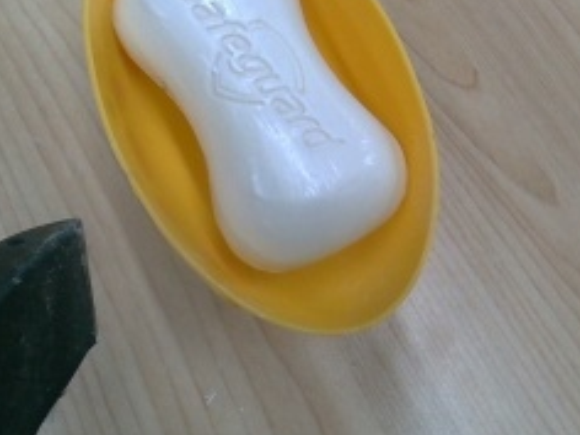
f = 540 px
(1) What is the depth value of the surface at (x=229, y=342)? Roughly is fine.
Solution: Around 17 centimetres.
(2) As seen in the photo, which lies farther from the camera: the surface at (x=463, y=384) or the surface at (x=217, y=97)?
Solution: The surface at (x=463, y=384) is further away.
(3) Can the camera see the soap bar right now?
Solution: yes
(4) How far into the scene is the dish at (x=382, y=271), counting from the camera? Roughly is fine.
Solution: Approximately 13 centimetres.
